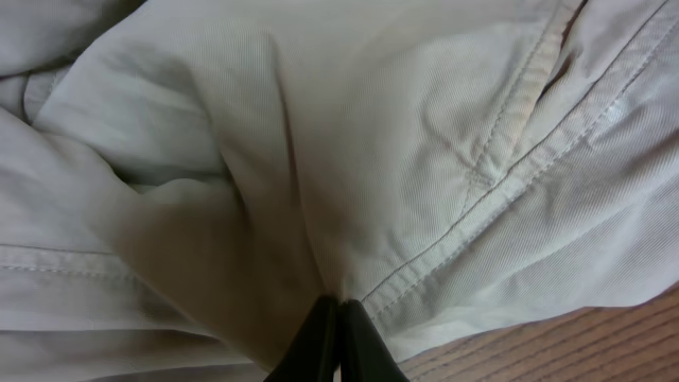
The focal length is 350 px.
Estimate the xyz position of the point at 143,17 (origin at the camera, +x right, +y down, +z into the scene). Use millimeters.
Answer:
(-73, -64, 125)

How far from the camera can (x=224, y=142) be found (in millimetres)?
141

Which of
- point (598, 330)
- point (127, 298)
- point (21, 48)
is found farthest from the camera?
point (598, 330)

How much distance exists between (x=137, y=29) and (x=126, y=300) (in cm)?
11.1

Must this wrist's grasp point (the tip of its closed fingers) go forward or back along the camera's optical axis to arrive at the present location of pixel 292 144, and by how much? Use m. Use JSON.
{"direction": "forward", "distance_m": 0.047}

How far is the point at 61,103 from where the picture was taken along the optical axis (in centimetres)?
13.8

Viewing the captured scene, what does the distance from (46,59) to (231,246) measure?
0.10 m

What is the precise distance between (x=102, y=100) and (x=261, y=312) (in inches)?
4.28

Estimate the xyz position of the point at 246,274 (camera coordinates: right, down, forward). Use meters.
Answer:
(-0.040, 0.035, 0.146)

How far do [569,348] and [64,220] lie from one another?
0.24 metres

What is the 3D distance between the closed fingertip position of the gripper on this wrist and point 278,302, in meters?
0.06

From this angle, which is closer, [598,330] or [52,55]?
[52,55]

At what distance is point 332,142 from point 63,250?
0.393 feet

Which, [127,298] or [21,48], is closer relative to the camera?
[21,48]

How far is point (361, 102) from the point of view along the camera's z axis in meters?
0.14

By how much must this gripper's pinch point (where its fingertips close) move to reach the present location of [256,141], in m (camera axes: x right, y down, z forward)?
(-0.034, -0.055, 0.046)

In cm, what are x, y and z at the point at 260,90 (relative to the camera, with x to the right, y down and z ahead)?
(-3.3, -4.1, 13.9)

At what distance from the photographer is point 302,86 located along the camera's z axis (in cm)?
14.0

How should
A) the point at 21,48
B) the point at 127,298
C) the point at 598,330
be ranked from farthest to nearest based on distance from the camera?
the point at 598,330, the point at 127,298, the point at 21,48

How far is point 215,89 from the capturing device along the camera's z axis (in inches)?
5.41

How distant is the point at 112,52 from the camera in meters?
0.13

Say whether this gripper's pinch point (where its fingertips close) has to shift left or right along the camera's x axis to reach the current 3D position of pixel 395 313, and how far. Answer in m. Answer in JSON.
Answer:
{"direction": "right", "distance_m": 0.025}

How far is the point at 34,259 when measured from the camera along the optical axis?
5.49 inches

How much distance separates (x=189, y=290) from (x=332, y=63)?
11.0 cm

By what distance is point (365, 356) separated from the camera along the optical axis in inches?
2.44

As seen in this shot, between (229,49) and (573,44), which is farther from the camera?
(573,44)

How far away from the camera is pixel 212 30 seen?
131 millimetres
